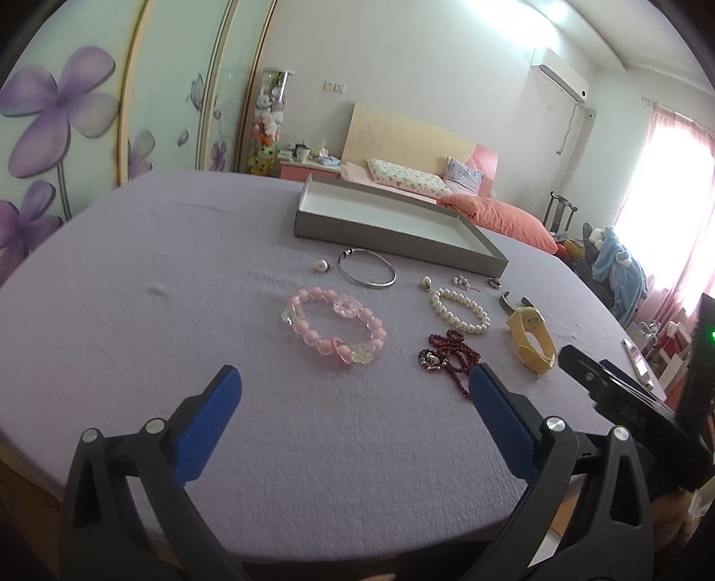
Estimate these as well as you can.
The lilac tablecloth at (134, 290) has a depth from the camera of 0.191 m.
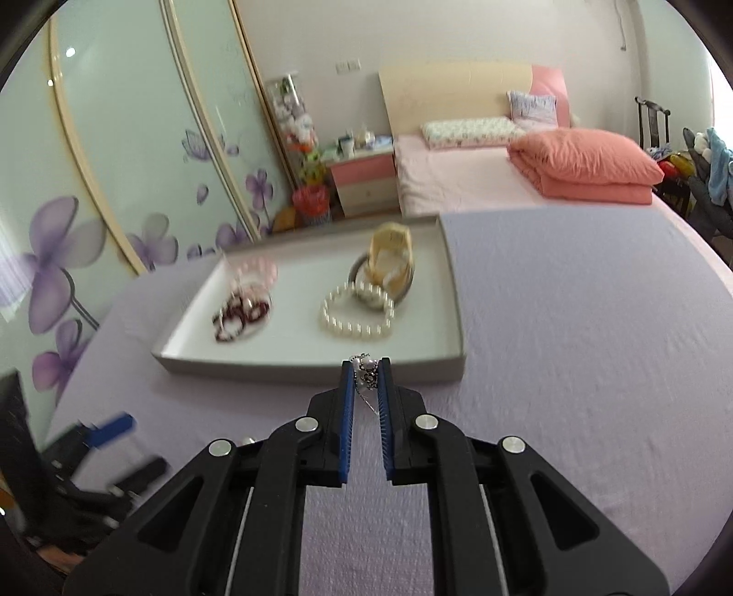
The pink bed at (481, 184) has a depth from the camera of 1.098 m.
